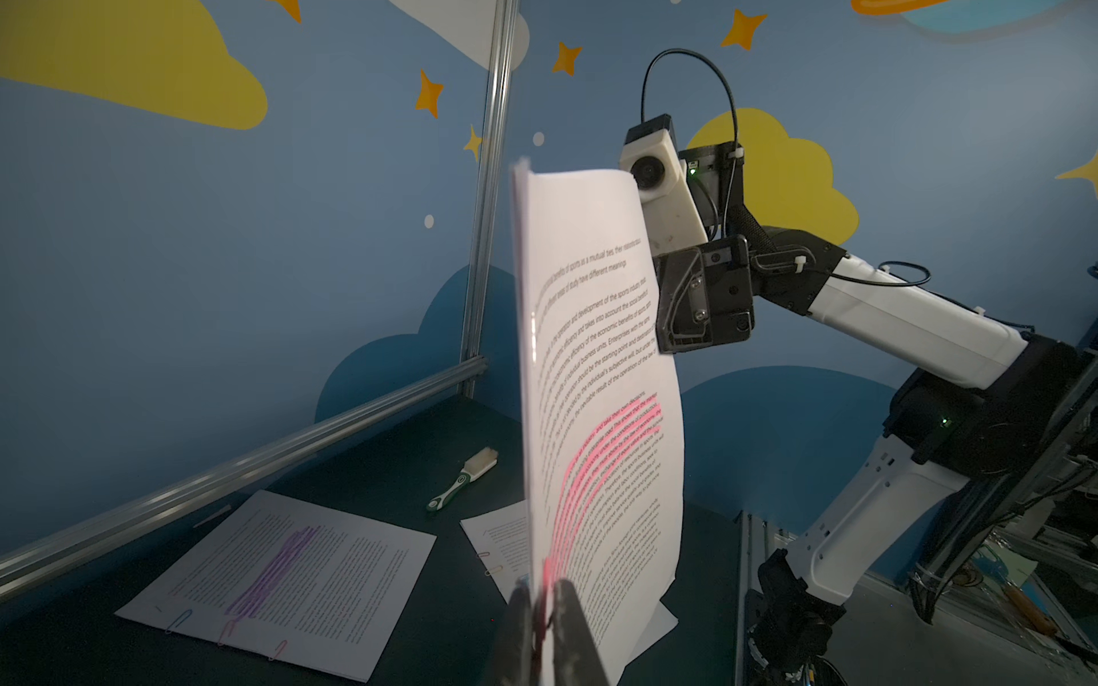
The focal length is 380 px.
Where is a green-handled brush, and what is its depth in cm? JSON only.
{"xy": [482, 461], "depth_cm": 74.4}
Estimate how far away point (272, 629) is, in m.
0.444
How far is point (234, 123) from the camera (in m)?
0.439
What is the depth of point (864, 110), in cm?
57.3
